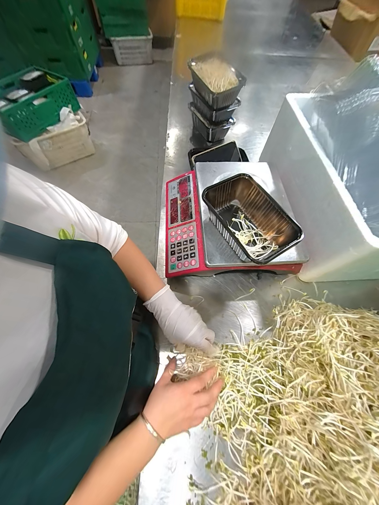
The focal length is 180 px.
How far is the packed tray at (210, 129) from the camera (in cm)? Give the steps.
Edges: (188, 106), (235, 123)
Real size ≈ 19.6 cm
Apparent size = √((235 − 188)² + (123 − 106)²) = 50 px
Distance = focal length × real size / apparent size = 180 × 19.6 / 50 = 70.6 cm
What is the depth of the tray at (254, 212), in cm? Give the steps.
Edges: (219, 181), (279, 255)
Real size ≈ 19.2 cm
Apparent size = √((279 − 219)² + (255 − 181)²) = 95 px
Distance = focal length × real size / apparent size = 180 × 19.2 / 95 = 36.4 cm
